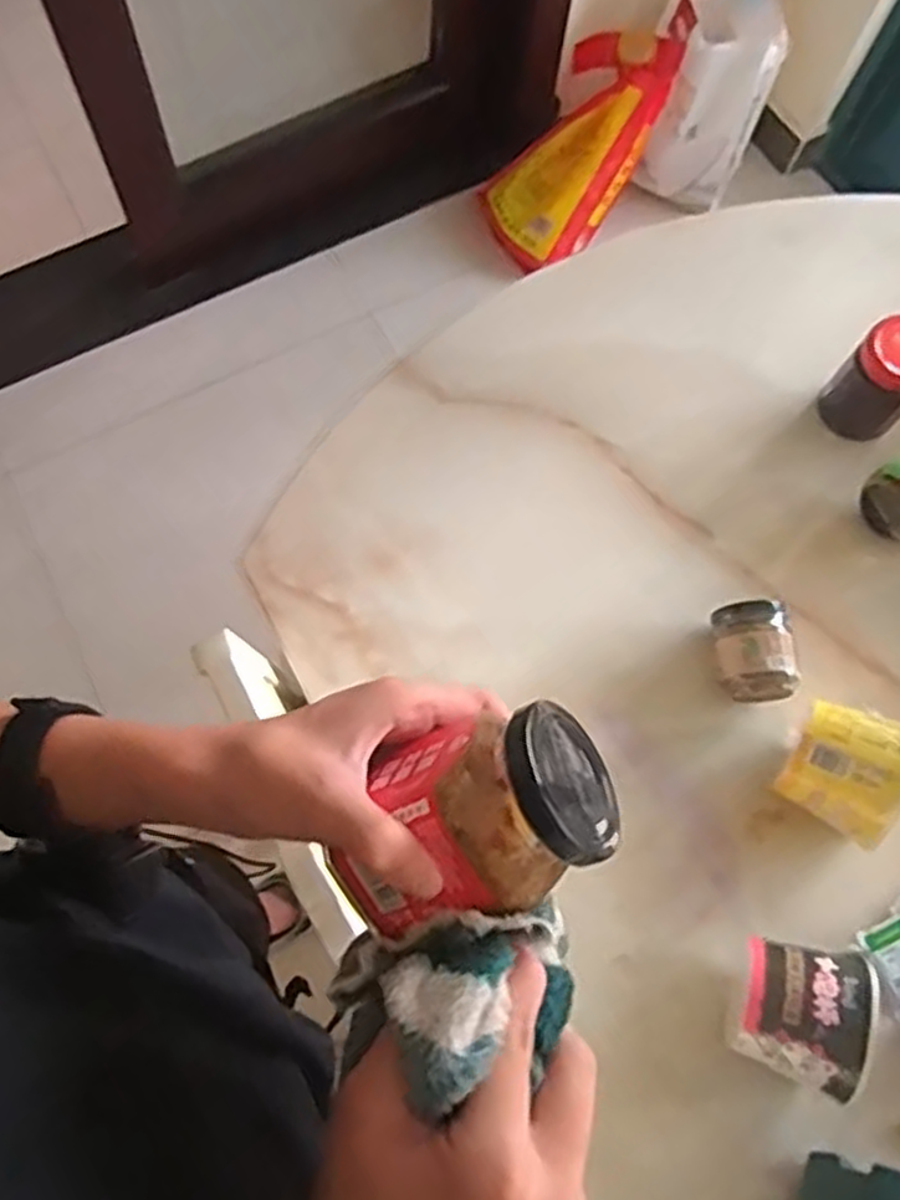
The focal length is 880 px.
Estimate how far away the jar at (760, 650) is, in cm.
70.9
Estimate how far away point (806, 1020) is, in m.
0.57
